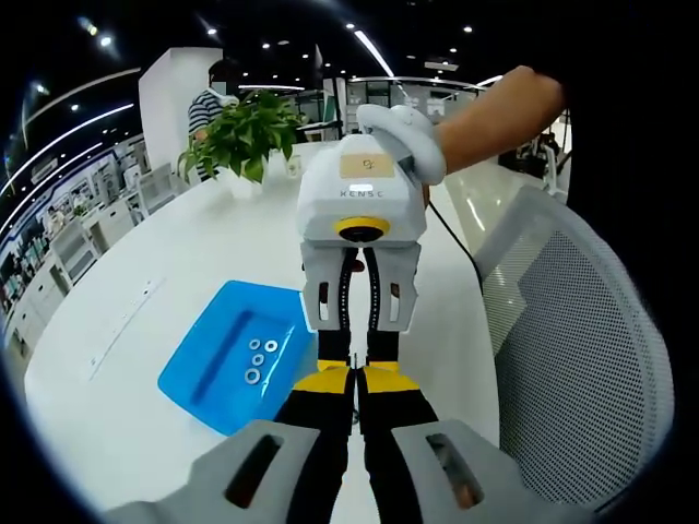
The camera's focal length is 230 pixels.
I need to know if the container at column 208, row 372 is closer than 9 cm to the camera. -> no
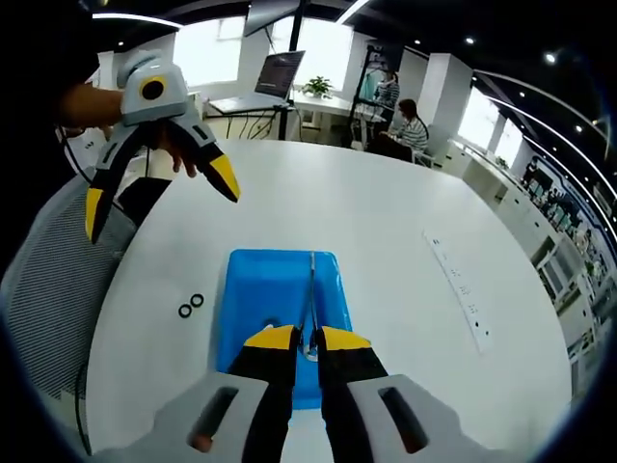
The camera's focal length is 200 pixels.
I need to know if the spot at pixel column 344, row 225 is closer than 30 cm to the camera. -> no
